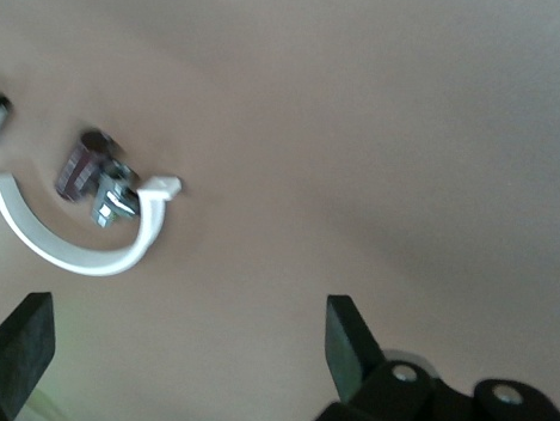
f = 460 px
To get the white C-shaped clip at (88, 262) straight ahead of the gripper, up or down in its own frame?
down
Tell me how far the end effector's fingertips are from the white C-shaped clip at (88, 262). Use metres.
0.293 m
